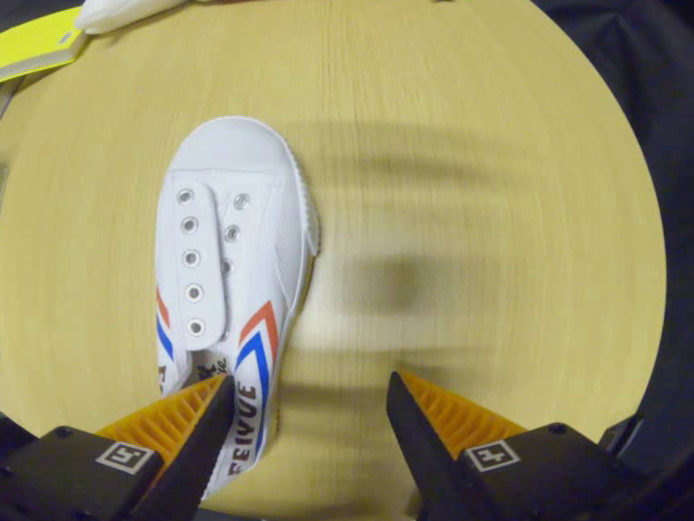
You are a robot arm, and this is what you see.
**Question:** Depth to the spot at (356, 93), please. Round it.
**Answer:** 20 cm

**Question:** Camera distance of the spot at (333, 324)? Round it.
**Answer:** 17 cm

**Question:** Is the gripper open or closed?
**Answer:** Open

**Question:** Say whether the shoe at (233, 257) sits closer to the lens than the table at (460, 139) does. (Y/N)
**Answer:** Y

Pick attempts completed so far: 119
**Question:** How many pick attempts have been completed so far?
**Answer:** So far, 119 pick attempts have been completed.

**Question:** Estimate the camera's range to the spot at (113, 251). Round it.
**Answer:** 18 cm

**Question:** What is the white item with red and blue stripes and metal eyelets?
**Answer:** A canvas shoe

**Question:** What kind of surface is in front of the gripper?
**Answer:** A light wooden tabletop

